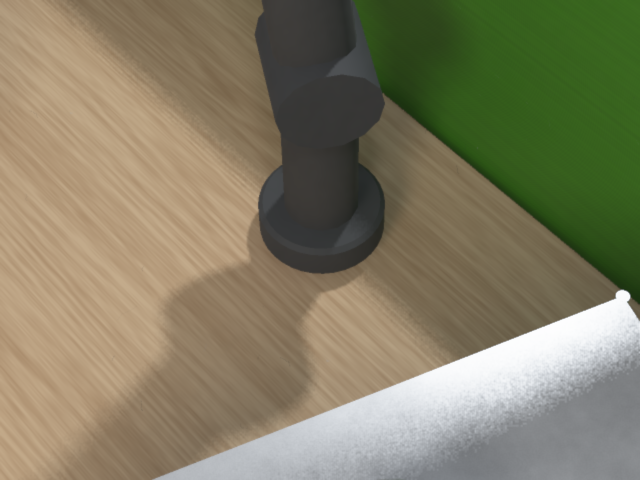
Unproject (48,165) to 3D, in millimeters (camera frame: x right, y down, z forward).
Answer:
(-239, -66, 1284)

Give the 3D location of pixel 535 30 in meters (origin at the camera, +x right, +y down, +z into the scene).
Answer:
(0.163, -0.158, 1.101)

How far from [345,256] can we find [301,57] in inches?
8.82

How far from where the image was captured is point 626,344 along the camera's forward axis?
937mm

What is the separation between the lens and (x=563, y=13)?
41.80 inches

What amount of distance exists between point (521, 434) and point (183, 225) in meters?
0.440

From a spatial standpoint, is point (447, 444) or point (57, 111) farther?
point (57, 111)

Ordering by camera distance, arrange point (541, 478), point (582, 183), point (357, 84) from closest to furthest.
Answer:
point (541, 478)
point (357, 84)
point (582, 183)

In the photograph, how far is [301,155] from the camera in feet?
3.677

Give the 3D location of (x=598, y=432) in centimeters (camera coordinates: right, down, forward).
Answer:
(17.2, 11.9, 90.1)

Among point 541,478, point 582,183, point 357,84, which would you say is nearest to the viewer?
point 541,478

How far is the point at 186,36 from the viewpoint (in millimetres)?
1371

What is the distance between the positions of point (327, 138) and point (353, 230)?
13.7 cm

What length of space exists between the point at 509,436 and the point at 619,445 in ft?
0.221

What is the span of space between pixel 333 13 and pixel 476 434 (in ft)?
0.999

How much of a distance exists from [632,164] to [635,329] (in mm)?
199

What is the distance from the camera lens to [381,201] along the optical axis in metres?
1.214

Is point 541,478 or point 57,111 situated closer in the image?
point 541,478

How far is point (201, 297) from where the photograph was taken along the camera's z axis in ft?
3.945

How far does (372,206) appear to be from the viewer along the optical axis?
3.971 ft

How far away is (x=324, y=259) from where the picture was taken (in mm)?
1192

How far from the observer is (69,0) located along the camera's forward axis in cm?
140.0
